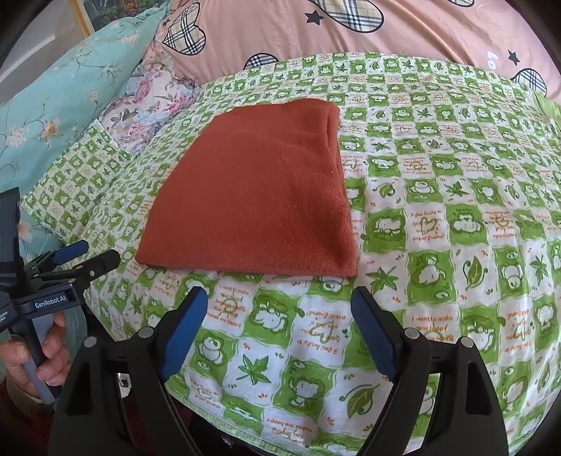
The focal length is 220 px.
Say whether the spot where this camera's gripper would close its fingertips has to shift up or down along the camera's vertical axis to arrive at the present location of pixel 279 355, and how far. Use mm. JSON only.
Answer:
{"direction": "down", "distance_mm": 57}

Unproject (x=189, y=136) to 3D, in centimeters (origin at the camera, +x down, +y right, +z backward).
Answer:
(-23.1, -21.4, -45.5)

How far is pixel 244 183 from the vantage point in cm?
21.7

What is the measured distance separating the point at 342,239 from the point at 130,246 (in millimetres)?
304

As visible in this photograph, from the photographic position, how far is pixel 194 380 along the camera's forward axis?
0.476 feet

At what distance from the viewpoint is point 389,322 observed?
7.8 centimetres

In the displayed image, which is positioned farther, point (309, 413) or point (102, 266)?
point (102, 266)

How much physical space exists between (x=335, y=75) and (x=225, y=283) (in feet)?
1.61

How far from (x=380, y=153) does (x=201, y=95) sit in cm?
61.2

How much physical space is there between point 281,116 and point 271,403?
1.119 ft

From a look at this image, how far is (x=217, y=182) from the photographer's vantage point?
0.759ft

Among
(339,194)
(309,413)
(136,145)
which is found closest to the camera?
(309,413)

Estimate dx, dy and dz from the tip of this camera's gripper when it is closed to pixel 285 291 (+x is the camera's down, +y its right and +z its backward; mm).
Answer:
(12, 5, -43)

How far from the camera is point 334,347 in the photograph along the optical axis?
0.450 feet

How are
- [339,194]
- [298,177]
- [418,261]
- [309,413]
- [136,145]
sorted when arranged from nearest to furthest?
[309,413] → [418,261] → [339,194] → [298,177] → [136,145]

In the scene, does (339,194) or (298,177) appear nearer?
(339,194)

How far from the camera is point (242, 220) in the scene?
196 millimetres

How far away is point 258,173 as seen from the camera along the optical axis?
0.22 meters

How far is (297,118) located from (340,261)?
0.21 metres

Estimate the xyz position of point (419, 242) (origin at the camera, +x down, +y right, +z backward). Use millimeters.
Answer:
(9, 119, -153)

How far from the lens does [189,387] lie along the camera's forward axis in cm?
14.3

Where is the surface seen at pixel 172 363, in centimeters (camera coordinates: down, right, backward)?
(5.1, -4.1, -6.5)

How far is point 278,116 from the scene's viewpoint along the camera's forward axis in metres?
0.29

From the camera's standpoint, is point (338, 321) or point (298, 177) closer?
point (338, 321)

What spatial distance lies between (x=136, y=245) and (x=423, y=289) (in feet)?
1.15

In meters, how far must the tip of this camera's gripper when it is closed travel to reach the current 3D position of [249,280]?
0.07

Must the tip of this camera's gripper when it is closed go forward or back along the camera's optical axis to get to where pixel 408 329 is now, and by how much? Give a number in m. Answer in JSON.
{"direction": "back", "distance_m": 0.058}
